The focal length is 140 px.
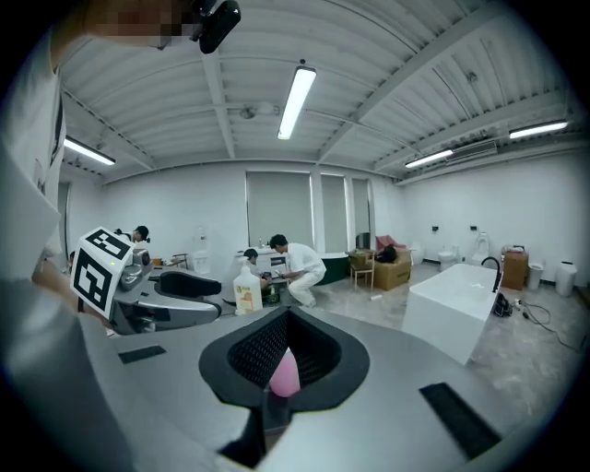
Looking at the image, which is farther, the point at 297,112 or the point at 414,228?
the point at 414,228

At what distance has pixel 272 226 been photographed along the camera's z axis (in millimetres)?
2982

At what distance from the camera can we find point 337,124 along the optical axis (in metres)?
1.875

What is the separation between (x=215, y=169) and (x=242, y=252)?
186.2 cm

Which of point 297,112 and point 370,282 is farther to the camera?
point 370,282

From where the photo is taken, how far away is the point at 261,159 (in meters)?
2.585

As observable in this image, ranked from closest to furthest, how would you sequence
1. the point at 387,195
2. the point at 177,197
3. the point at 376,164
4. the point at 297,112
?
the point at 297,112 → the point at 177,197 → the point at 376,164 → the point at 387,195

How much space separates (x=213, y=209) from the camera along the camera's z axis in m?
2.592

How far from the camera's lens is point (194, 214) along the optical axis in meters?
2.489

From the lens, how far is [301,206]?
3.125 metres

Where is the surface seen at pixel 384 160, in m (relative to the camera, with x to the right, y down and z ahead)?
(2.201, -1.846, 2.834)

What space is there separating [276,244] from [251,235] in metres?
1.175

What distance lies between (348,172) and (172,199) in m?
4.179

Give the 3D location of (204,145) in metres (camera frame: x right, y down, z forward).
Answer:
(-1.678, -1.678, 2.036)

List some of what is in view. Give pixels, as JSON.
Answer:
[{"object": "pink bottle", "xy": [284, 374]}]

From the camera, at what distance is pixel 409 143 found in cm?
206.9

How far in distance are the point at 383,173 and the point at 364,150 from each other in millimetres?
1170

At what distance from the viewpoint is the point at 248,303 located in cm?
50.6
